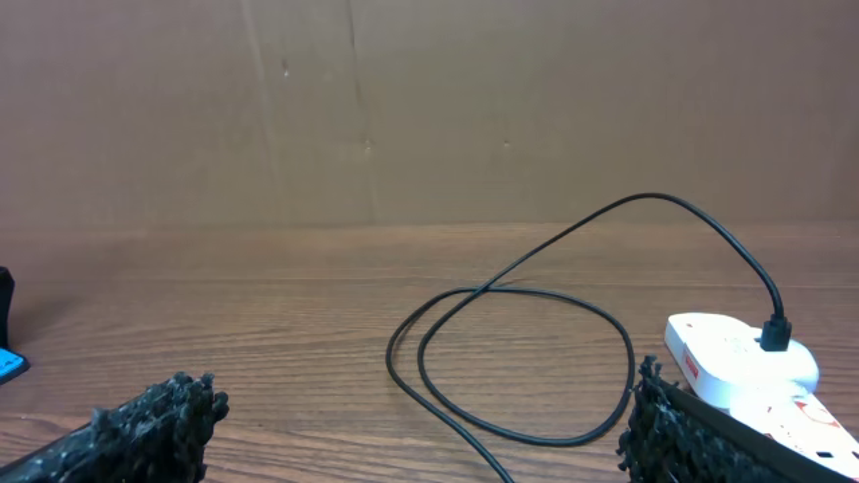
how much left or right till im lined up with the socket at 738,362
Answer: 19.8 cm right
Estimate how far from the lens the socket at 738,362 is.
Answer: 27.4 cm
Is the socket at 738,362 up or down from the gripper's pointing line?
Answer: down
